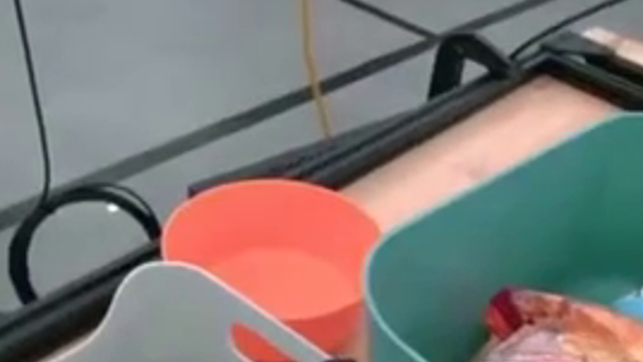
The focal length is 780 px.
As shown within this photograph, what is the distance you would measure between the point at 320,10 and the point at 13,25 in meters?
1.029

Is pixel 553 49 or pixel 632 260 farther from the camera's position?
pixel 553 49

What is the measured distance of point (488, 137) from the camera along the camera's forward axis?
639 mm

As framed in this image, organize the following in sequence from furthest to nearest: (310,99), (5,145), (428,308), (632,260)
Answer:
(310,99), (5,145), (632,260), (428,308)

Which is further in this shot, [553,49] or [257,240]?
[553,49]

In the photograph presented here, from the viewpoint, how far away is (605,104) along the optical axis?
0.713 meters

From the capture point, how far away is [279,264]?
47.3 cm

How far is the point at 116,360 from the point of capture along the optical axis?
364mm

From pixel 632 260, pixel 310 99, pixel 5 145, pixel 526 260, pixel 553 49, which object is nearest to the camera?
pixel 526 260

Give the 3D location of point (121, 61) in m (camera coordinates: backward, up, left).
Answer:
(-2.550, 0.358, 0.590)

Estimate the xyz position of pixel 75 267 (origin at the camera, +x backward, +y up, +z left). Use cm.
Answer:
(-170.4, -18.2, 49.4)

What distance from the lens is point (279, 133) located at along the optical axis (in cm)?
227.2

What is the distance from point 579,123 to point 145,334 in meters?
0.454

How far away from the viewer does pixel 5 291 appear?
167.3 cm

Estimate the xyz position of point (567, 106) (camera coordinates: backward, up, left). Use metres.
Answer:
(-0.700, 0.070, -0.228)

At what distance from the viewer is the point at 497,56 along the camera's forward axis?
706 mm

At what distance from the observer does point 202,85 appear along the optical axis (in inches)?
97.06

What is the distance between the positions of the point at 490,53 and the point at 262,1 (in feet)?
7.934

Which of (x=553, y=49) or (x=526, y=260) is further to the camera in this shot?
(x=553, y=49)

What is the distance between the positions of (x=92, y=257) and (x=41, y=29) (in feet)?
3.903

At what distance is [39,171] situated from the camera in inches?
79.91

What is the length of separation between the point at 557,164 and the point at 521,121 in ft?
0.895

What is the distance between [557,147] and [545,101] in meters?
0.322
